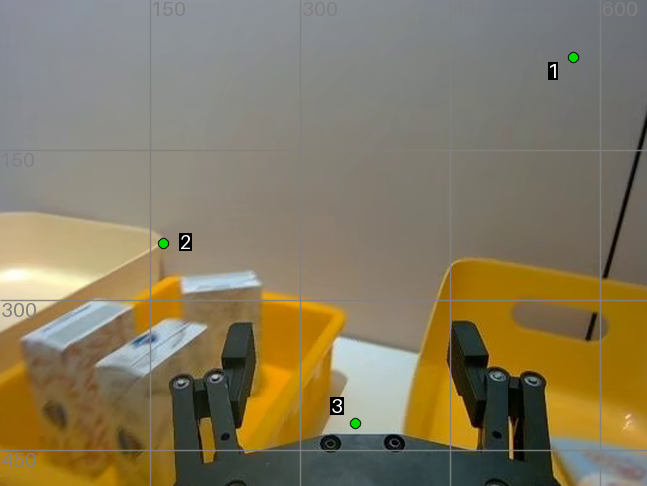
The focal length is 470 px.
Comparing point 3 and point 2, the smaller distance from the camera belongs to point 3.
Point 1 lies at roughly 38 cm from the camera.
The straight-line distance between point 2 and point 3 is 31 cm.
